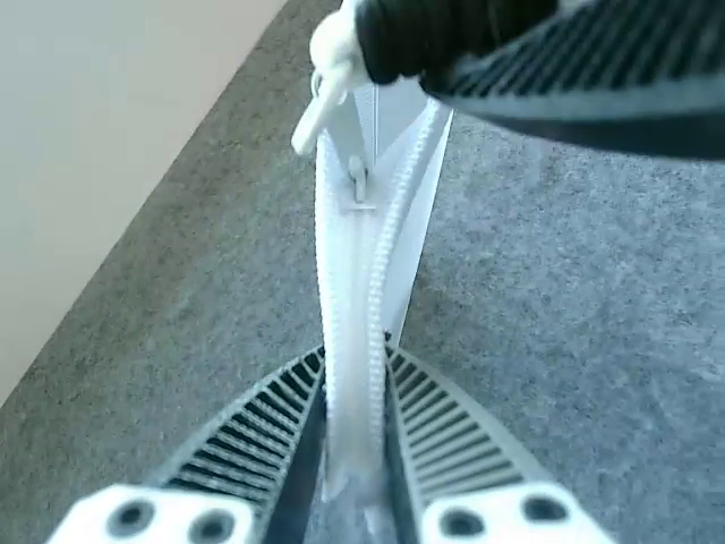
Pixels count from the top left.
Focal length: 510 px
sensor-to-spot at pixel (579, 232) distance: 28.4 centimeters
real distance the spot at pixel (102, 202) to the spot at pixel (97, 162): 3.5 centimeters
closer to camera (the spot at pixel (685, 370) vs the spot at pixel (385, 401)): the spot at pixel (385, 401)
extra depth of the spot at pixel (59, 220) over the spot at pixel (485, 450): 34.5 centimeters
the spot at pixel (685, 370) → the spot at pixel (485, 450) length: 19.7 centimeters
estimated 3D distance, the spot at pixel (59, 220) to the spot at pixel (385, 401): 42.1 centimeters
